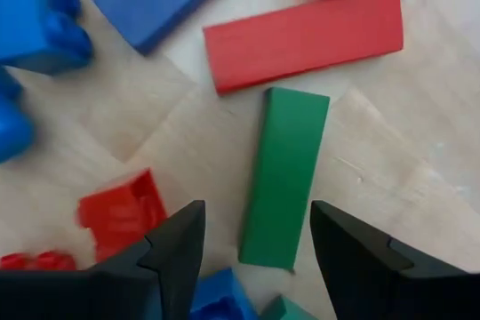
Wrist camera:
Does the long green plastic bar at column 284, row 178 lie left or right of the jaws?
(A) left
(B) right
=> B
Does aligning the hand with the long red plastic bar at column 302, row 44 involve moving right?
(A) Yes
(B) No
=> A
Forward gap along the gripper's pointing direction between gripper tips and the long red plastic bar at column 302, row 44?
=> 0.8 in
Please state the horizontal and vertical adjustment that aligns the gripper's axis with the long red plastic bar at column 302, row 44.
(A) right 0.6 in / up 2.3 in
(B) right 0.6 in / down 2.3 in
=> A
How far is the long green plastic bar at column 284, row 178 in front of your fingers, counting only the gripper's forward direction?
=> 0.6 in
